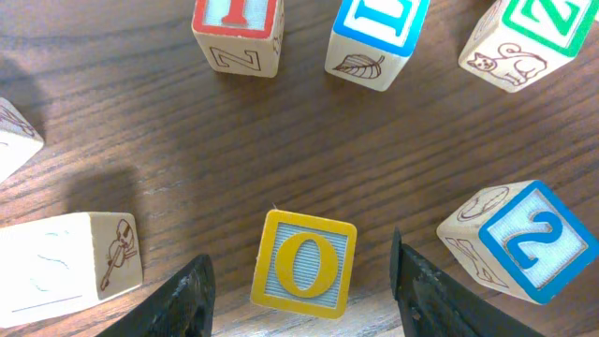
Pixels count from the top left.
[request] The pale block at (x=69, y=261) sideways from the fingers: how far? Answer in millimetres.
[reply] Left by 70 millimeters.
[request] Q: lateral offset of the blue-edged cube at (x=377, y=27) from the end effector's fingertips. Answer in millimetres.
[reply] Right by 29 millimeters.
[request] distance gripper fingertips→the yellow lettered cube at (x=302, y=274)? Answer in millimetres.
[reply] 4 millimeters.
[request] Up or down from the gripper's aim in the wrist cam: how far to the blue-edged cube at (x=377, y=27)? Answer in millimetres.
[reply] Up by 72 millimeters.
